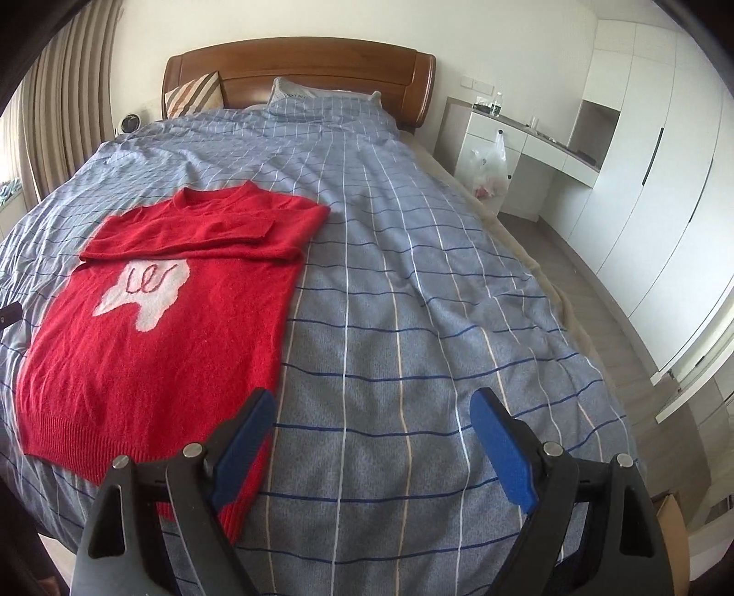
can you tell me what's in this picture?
a red sweater with its sleeves folded across is laid out on a bed with a checked cover, with two gripper arms in front and white cupboards and a desk off to the right.

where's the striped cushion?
it's at the head of the bed, leaning against the wooden headboard on the left.

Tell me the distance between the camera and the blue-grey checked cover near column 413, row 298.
306mm

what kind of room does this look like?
it looks like a bedroom.

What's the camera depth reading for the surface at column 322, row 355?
237mm

